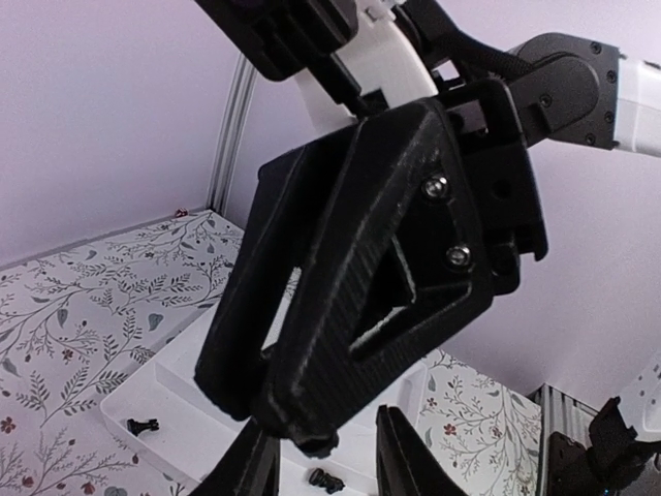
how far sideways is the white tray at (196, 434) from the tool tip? 12.2 cm to the left
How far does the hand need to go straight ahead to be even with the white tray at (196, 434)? 11.3 cm
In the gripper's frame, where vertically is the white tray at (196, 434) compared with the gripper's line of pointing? 19.3 cm down
